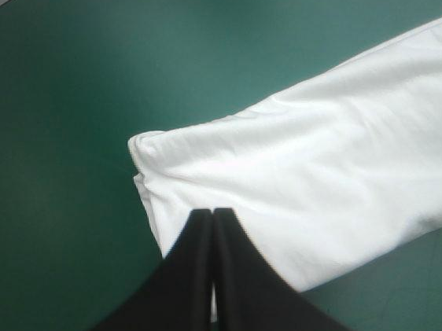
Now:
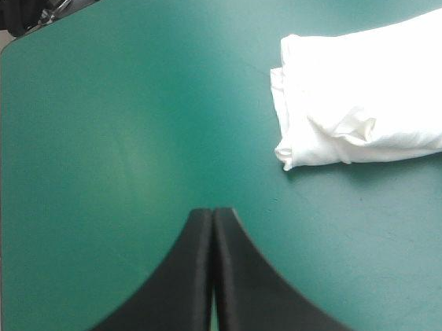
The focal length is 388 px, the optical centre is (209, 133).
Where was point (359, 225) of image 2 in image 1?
out of view
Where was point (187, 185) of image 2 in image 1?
out of view
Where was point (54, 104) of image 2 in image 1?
out of view
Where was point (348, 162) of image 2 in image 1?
hidden
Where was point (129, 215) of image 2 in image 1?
out of view
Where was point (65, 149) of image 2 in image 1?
out of view
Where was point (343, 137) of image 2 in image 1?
hidden
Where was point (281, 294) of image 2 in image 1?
on the gripper
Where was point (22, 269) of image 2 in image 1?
out of view
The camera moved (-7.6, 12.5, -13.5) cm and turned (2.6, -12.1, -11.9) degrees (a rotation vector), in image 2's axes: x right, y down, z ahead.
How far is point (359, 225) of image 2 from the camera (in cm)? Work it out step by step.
Match in image 1: out of view, so can't triangulate
Depth by eye ~ 40.0 cm
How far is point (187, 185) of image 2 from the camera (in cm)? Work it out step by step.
Match in image 1: out of view, so can't triangulate
Depth by eye ~ 47.8 cm
